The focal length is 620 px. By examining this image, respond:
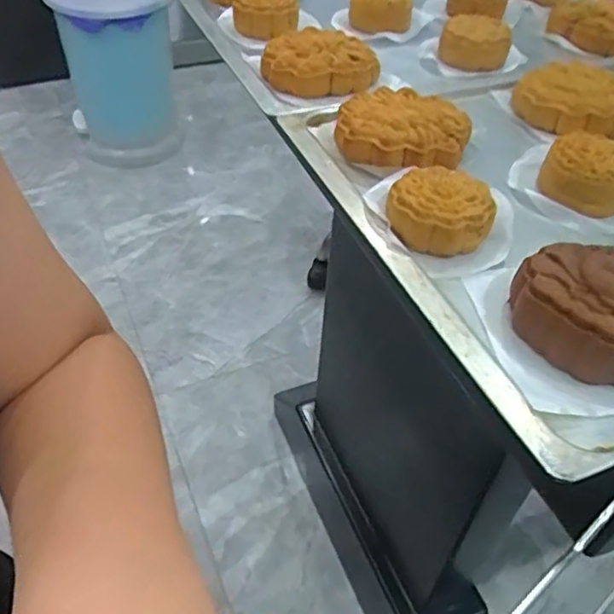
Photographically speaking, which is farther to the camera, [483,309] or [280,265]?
[280,265]

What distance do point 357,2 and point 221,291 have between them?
91.8 cm

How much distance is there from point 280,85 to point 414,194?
19.1 cm

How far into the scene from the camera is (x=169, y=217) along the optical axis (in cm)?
167.1

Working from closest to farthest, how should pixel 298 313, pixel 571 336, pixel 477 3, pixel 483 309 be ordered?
pixel 571 336
pixel 483 309
pixel 477 3
pixel 298 313

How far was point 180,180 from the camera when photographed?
1798 millimetres

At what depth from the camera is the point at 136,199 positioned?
1.767 metres

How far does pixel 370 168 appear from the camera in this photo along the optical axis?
0.409m

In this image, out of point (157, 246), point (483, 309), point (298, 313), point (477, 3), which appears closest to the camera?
point (483, 309)

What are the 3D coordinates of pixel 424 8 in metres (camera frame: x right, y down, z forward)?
(0.117, -0.299, 0.619)

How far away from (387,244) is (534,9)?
0.419 m

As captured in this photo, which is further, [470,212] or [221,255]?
[221,255]

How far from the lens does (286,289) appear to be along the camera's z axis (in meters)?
1.424

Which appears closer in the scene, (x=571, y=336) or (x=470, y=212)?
(x=571, y=336)

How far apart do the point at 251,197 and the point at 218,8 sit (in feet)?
3.723

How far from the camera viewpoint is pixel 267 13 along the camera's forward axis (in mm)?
552

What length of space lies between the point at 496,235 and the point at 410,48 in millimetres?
273

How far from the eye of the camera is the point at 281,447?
1140 millimetres

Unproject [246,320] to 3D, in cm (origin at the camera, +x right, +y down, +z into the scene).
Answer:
(-13.2, 2.9, 135.5)

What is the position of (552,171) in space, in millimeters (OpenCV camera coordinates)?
(155, -85, 390)

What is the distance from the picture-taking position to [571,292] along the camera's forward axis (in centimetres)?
29.2

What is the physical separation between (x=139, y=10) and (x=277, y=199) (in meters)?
0.579

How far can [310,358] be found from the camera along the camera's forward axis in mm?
1291
